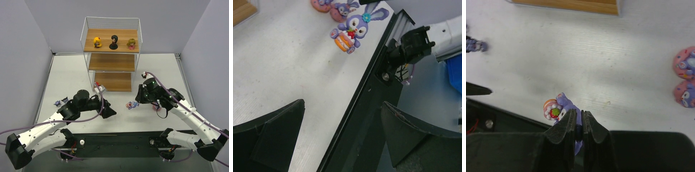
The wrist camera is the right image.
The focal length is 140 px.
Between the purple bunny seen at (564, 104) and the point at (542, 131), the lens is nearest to the purple bunny seen at (564, 104).
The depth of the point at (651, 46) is 29.7 centimetres.
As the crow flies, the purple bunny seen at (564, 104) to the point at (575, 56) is 19.1 centimetres.
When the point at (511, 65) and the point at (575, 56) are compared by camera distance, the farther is the point at (511, 65).
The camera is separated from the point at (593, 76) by 34.4 centimetres.
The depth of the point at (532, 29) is 37.8 centimetres.
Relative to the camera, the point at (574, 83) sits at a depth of 36.1 centimetres.
